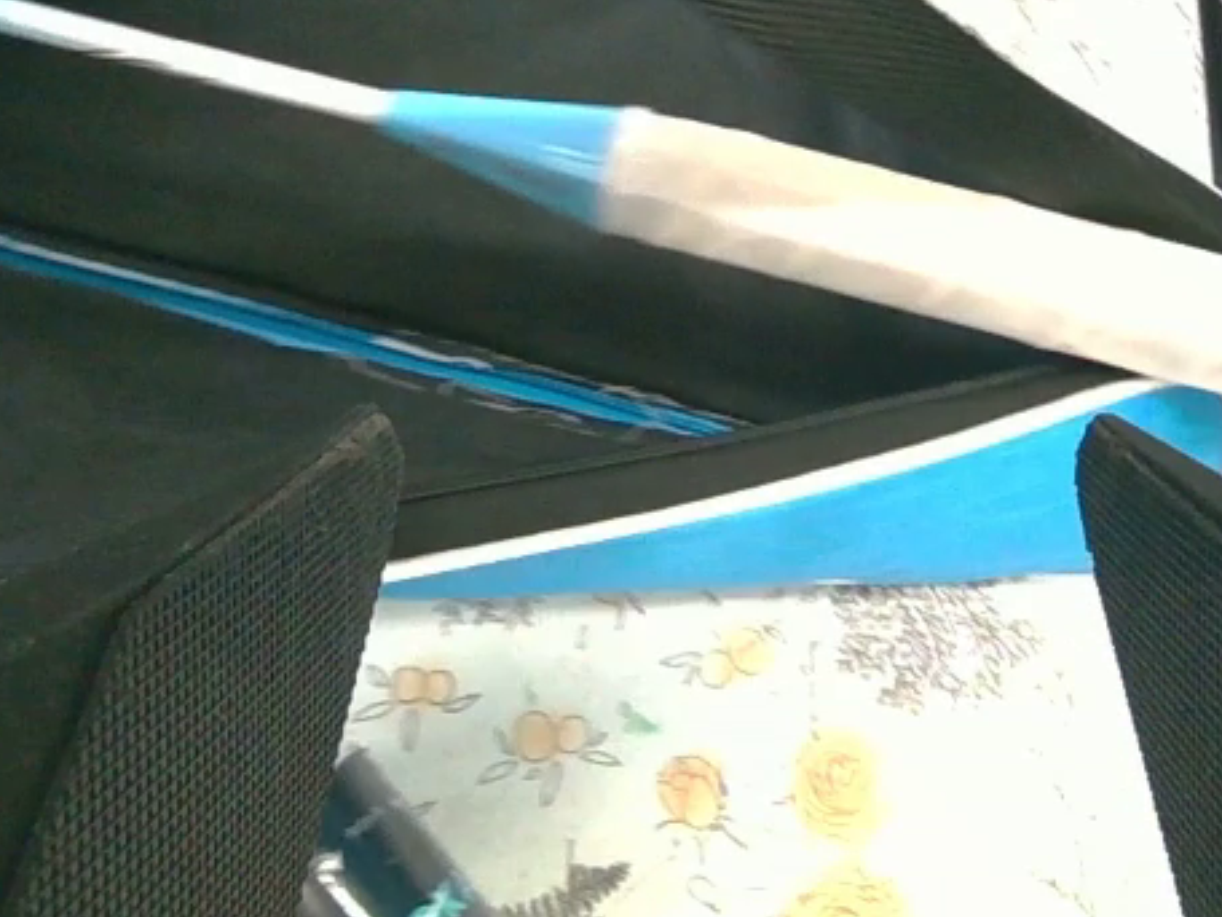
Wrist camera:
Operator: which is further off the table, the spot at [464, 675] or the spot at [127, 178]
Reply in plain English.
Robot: The one that's higher is the spot at [127, 178].
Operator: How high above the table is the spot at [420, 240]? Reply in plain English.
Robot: Measured up from the table, the spot at [420, 240] is at 1.2 inches.
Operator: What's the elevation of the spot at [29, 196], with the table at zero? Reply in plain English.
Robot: Measured up from the table, the spot at [29, 196] is at 1.1 inches.
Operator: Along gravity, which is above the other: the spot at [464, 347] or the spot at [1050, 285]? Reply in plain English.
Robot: The one that's higher is the spot at [1050, 285].
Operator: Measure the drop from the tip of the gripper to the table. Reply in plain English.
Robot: The tool tip's height over the table is 7.0 inches.
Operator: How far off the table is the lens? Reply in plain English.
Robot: The camera is 12.9 inches above the table.
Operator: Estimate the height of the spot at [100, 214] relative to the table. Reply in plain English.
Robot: Relative to the table, the height of the spot at [100, 214] is 1.0 inches.
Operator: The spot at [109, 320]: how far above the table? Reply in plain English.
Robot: Measured up from the table, the spot at [109, 320] is at 0.9 inches.
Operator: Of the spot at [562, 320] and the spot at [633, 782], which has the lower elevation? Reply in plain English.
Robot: Of the spot at [562, 320] and the spot at [633, 782], the spot at [633, 782] is lower.
